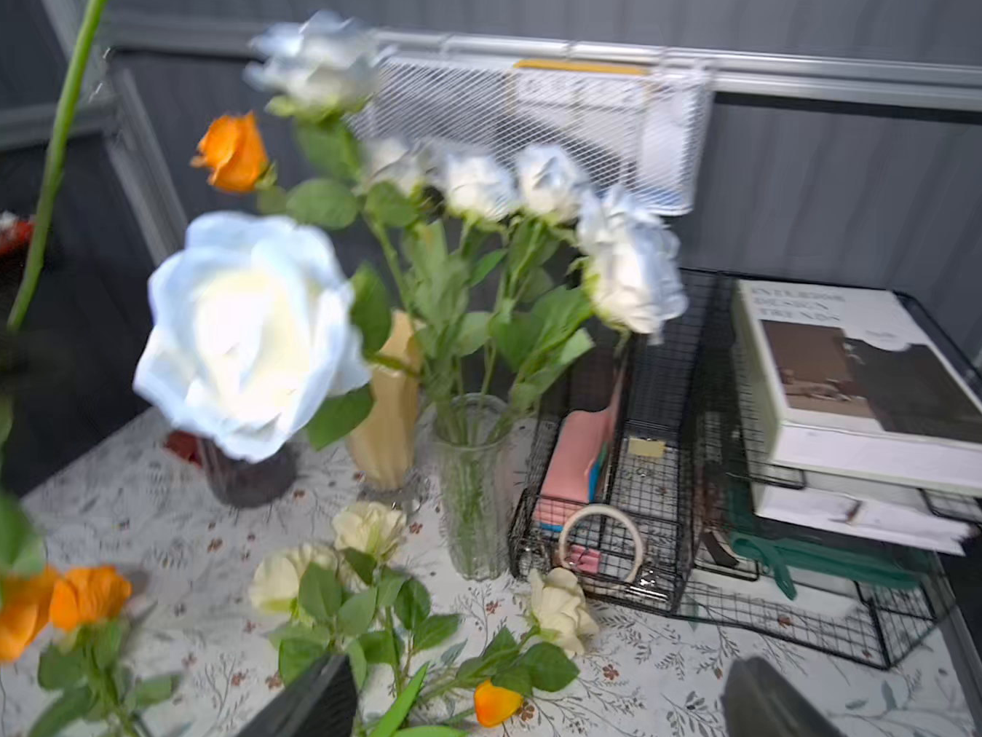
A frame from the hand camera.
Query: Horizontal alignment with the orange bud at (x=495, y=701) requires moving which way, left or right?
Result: left
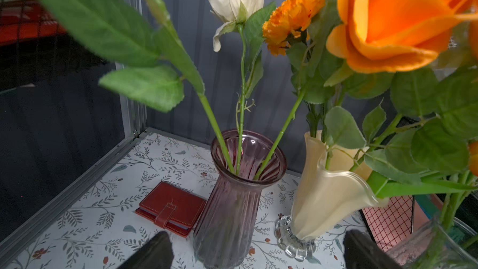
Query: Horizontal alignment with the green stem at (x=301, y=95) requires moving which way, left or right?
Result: right
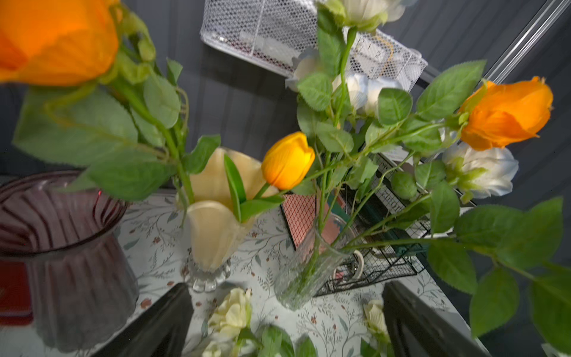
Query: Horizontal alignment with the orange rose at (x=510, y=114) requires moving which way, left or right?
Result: right
